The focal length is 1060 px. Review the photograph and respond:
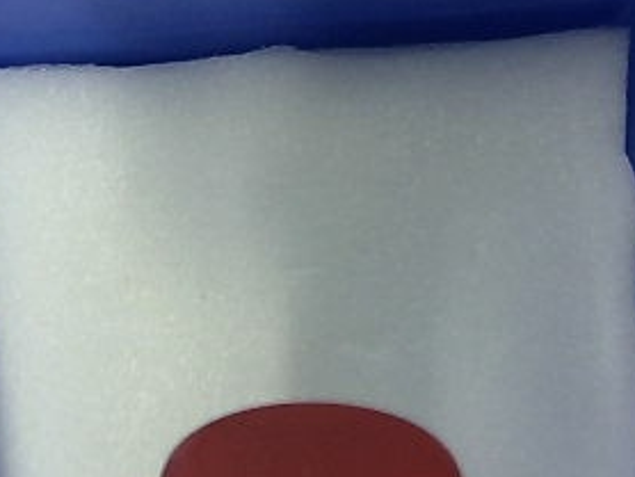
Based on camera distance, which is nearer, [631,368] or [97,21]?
[97,21]

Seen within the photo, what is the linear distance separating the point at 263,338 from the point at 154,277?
0.103 feet

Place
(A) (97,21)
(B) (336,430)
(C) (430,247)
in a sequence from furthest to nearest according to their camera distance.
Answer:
(C) (430,247) > (A) (97,21) > (B) (336,430)

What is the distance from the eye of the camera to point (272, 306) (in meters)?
0.27

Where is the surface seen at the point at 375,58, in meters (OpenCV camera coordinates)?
(0.014, -0.044, 0.259)

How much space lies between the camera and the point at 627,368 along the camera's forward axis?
0.895ft

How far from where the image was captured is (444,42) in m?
0.26

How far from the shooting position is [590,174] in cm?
26.3

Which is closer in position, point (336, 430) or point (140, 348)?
point (336, 430)

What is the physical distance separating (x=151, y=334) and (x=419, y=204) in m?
0.07

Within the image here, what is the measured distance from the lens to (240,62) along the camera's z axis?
0.26 meters

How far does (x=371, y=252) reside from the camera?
26.5cm

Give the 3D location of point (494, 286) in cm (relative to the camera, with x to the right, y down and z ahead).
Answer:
(4.3, 1.2, 26.7)

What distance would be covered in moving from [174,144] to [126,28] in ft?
0.10

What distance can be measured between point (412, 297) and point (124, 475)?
0.283 ft

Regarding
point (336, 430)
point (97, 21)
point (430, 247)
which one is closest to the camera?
point (336, 430)

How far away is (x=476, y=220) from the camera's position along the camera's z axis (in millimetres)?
264

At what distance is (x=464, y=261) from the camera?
0.27 meters

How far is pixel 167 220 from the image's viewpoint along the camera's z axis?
0.859ft

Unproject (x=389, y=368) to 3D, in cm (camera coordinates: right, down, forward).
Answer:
(1.8, 3.2, 26.9)

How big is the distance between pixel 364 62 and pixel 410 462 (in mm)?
134

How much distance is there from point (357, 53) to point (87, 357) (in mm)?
102

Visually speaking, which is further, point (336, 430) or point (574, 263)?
point (574, 263)
